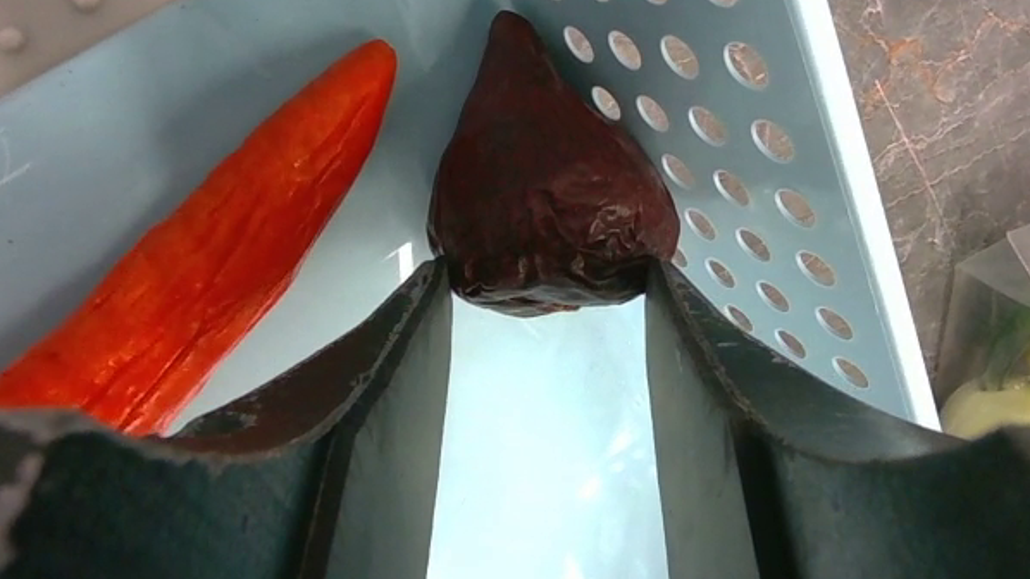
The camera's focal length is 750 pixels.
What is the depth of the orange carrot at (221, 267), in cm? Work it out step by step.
True size ≈ 2.3 cm
Opposite edges: (172, 216), (264, 311)
Apparent size = √((264 − 172)² + (311 − 216)²) = 132 px
Distance from the camera = focal length × true size ÷ apparent size = 750 × 2.3 ÷ 132 = 13.1 cm
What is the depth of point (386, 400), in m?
0.084
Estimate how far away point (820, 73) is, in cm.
10.7
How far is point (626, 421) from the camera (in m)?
0.218
